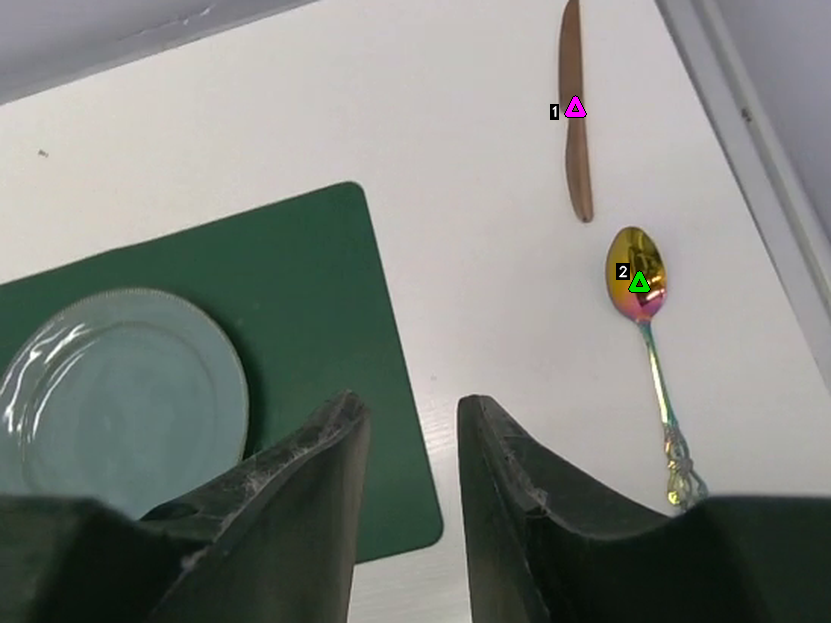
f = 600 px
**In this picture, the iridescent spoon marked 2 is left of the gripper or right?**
right

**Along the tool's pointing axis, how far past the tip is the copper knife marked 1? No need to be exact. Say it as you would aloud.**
thirty-eight centimetres

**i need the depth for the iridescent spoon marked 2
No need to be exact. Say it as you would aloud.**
forty-two centimetres

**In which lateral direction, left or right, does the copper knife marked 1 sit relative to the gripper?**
right

